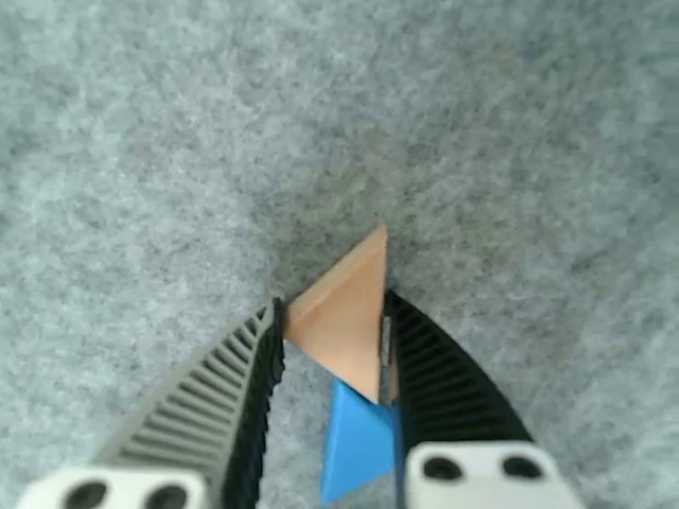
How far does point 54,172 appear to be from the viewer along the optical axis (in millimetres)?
108

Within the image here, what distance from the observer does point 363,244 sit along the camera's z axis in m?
0.11

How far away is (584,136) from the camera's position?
0.329 feet

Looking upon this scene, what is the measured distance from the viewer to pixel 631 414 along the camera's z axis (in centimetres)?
13.1

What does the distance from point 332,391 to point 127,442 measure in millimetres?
61

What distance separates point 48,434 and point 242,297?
0.252 ft

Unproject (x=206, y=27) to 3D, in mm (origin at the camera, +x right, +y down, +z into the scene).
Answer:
(-25, -44, 96)

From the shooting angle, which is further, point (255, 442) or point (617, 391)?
point (617, 391)

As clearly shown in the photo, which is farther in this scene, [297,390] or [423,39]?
[297,390]

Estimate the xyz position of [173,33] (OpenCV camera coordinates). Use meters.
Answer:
(-0.031, -0.043, 0.096)

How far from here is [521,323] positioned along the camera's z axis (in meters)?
0.12

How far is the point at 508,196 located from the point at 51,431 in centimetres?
14.1

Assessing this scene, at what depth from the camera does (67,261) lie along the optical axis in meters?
0.12

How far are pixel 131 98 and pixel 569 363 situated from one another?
122 millimetres

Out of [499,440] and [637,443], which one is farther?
[637,443]

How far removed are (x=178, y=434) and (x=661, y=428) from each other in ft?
0.42

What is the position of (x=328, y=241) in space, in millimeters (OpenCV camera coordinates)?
(-1, -2, 115)

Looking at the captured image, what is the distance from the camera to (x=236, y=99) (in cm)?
10.0

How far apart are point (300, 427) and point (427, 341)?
5.4 centimetres

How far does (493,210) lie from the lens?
10.9 centimetres

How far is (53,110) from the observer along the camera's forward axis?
0.337 ft
